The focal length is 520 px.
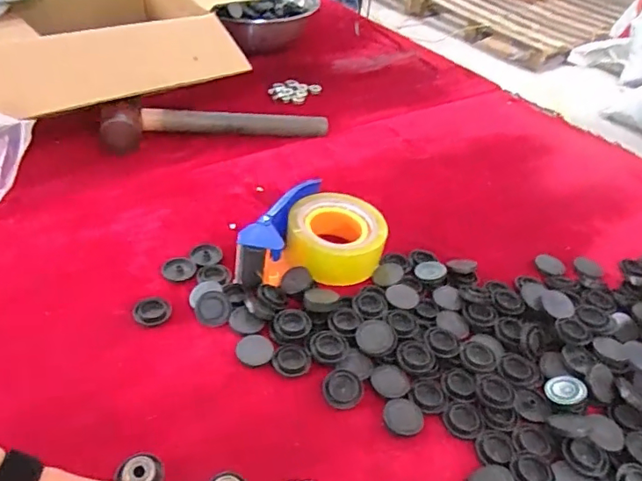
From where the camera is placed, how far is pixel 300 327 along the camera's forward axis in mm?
480

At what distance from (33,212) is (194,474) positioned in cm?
37.9

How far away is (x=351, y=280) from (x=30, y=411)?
12.36 inches

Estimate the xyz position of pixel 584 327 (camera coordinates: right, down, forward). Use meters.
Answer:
(0.258, 0.086, 0.515)

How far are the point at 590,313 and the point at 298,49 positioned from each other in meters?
0.71

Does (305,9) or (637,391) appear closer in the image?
(637,391)

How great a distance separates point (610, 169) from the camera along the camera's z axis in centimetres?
83.3

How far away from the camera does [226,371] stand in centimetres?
44.7

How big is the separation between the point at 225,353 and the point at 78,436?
13.1 cm

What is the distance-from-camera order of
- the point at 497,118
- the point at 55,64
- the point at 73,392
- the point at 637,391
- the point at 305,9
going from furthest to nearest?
the point at 305,9
the point at 497,118
the point at 55,64
the point at 637,391
the point at 73,392

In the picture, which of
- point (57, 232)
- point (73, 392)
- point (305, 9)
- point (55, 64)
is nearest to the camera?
point (73, 392)

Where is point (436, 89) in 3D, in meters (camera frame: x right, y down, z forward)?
(0.213, -0.281, 0.966)

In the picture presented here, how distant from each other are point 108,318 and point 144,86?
1.158 feet

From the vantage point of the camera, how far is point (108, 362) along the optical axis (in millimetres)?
445

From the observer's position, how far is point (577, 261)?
619 millimetres

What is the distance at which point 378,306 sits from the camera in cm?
51.5

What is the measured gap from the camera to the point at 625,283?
0.60 meters

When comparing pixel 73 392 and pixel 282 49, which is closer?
pixel 73 392

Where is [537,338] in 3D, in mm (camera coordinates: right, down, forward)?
(208, 95, 506)

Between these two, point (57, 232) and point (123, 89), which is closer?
point (57, 232)

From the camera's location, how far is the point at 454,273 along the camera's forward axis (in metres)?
0.56

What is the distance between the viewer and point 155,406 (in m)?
0.41

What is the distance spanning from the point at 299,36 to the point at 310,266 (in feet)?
1.96
